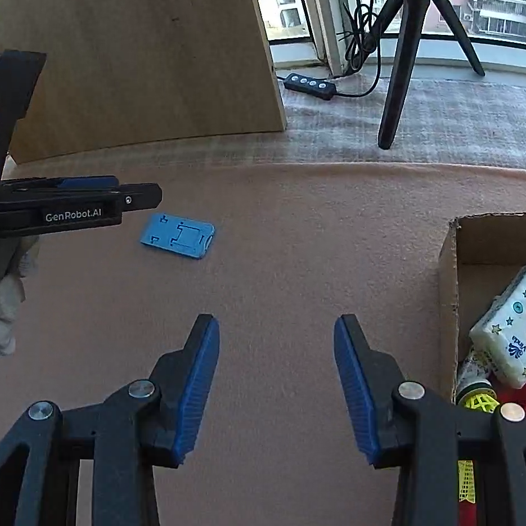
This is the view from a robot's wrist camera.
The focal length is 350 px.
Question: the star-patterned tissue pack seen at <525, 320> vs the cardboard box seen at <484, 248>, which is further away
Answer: cardboard box

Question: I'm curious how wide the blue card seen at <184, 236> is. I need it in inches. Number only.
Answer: 1.4

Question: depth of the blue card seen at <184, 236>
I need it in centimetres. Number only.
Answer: 32.9

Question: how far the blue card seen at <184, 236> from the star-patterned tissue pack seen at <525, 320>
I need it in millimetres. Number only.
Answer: 297

